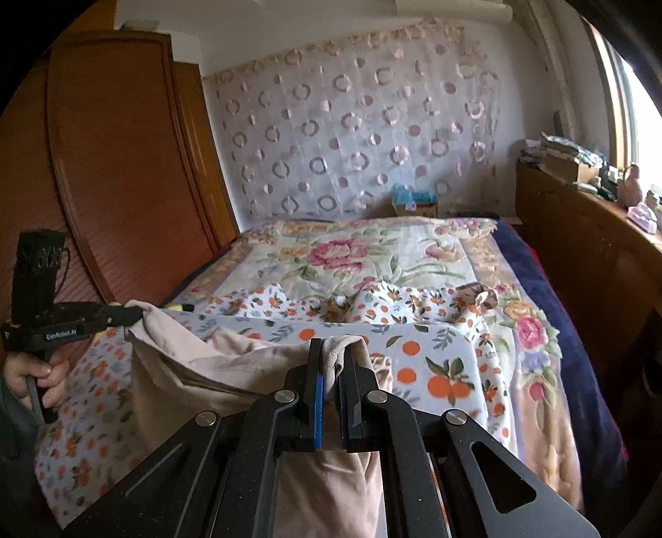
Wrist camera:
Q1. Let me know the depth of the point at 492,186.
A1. Depth: 148.4 cm.

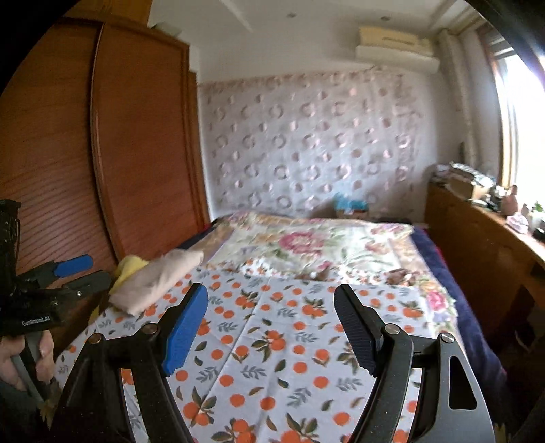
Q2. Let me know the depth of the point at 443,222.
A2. Depth: 135.5 cm.

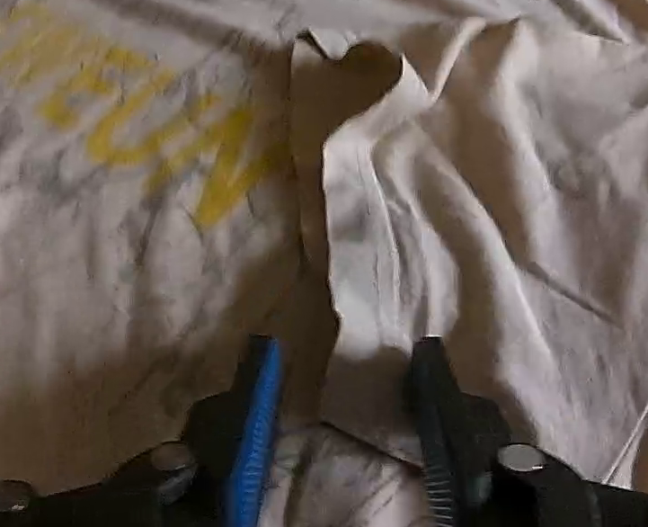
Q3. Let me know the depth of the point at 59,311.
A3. Depth: 14.6 cm.

